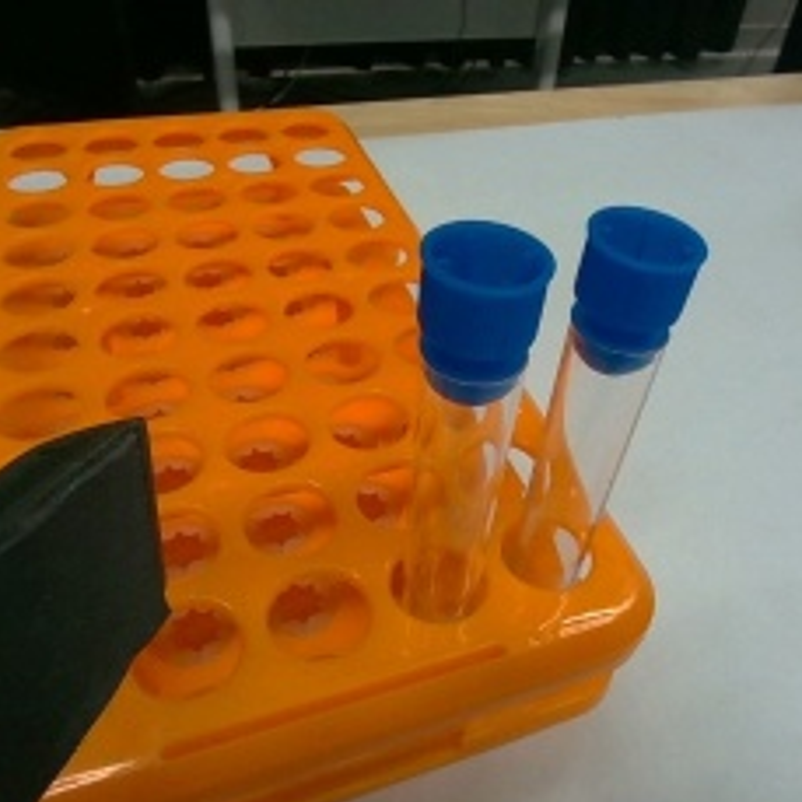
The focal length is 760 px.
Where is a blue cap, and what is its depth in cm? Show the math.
Location: (488, 264)
Endpoints: (446, 398), (497, 224)
Span in the image = √((497 − 446)² + (398 − 224)²) = 181 px
Actual span ≈ 2.3 cm
Depth = focal length × actual span ÷ span in the image = 760 × 2.3 ÷ 181 = 9.7 cm
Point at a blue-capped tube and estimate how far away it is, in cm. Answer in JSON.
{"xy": [646, 250], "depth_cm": 10.4}
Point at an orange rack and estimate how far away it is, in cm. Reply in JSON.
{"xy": [194, 278], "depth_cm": 21.2}
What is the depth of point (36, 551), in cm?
6.6
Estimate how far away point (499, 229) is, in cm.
9.6
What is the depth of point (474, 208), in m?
0.352
